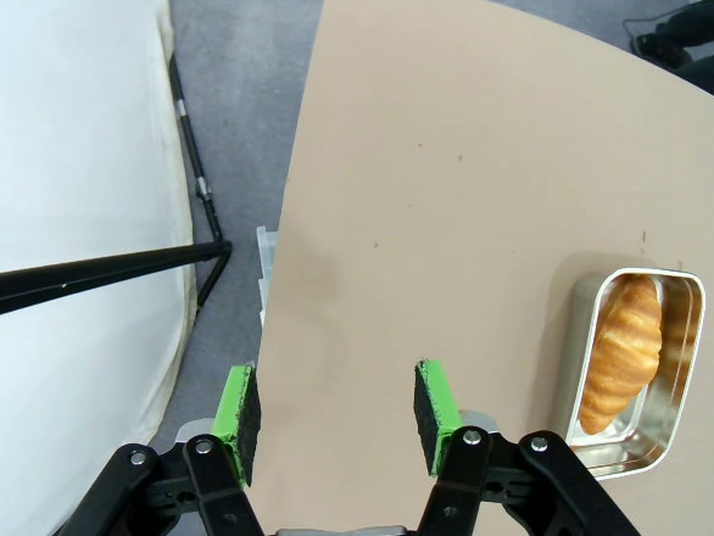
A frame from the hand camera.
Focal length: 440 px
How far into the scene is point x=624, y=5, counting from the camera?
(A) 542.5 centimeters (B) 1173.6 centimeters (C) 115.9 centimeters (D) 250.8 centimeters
(C)
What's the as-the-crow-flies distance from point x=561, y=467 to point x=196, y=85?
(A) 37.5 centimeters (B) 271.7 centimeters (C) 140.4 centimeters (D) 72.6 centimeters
(C)
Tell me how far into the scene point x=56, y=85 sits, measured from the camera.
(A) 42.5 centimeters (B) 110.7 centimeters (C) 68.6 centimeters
(C)
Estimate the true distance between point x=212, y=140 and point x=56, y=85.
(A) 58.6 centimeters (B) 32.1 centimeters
(A)
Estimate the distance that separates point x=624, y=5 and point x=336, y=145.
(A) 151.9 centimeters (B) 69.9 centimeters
(A)
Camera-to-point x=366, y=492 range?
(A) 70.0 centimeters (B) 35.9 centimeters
(B)
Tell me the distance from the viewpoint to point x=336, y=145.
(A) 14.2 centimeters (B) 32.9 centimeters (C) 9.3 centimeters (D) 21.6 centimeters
(B)
